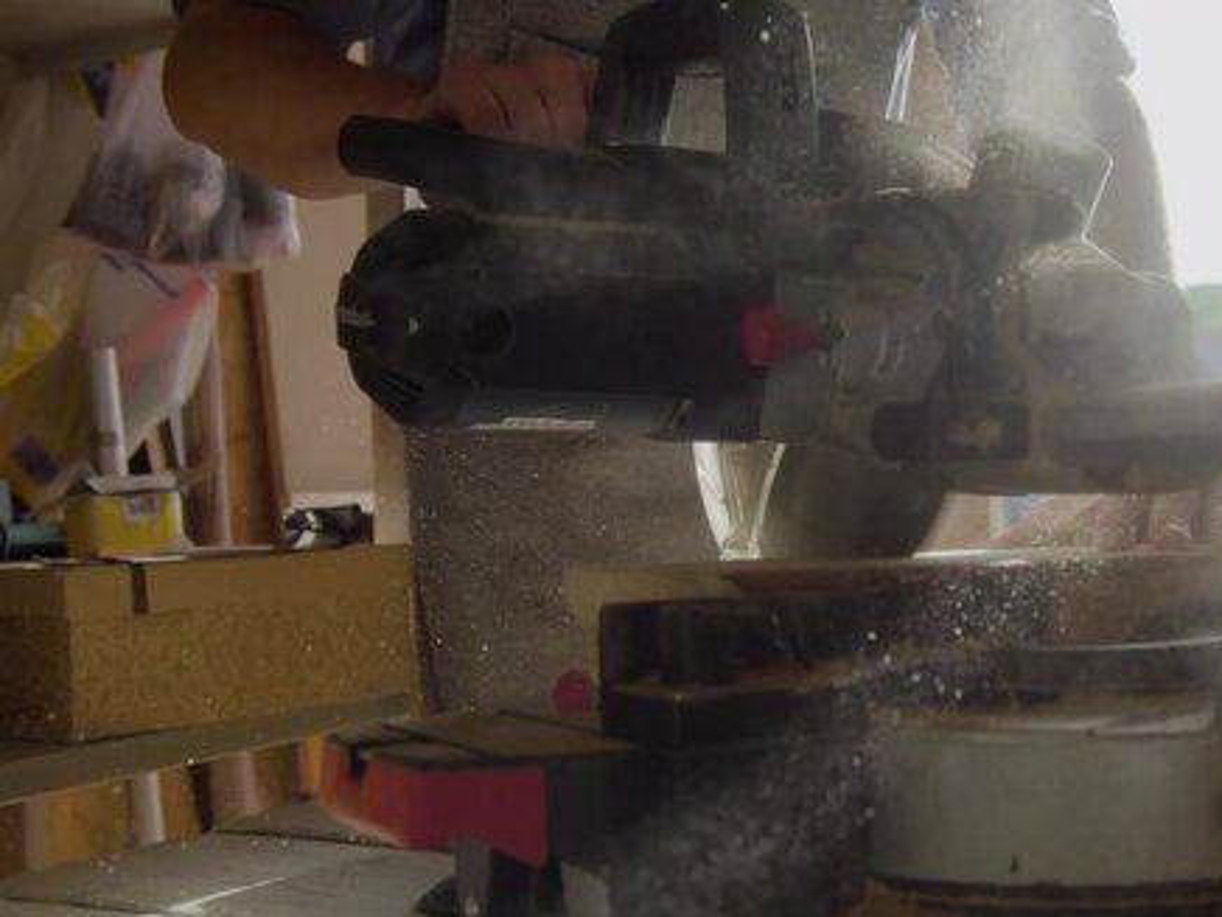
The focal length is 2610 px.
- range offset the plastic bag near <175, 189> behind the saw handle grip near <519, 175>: 1150 mm
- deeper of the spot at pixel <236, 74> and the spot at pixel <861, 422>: the spot at pixel <236, 74>
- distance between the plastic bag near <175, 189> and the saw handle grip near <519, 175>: 1246 mm
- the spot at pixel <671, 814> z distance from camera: 1012 mm
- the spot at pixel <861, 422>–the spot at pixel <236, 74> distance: 445 mm
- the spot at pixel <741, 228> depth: 1106 mm
